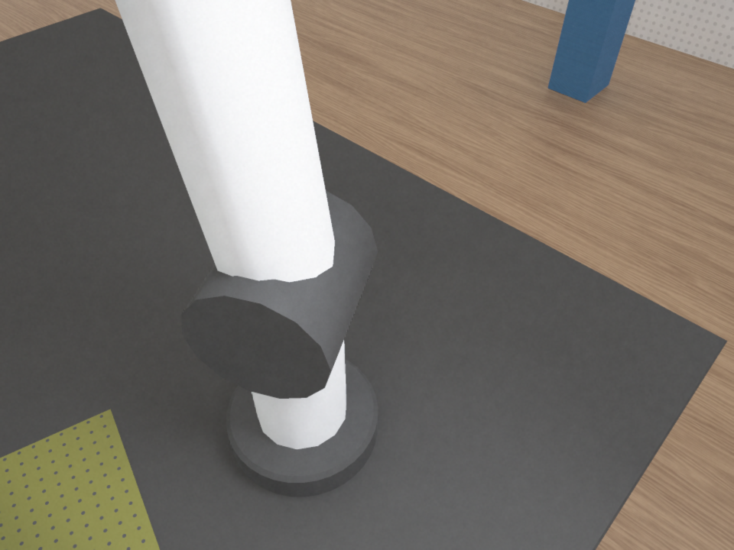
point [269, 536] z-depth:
0.50 meters
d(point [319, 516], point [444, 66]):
2.57 meters
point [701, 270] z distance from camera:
1.86 meters
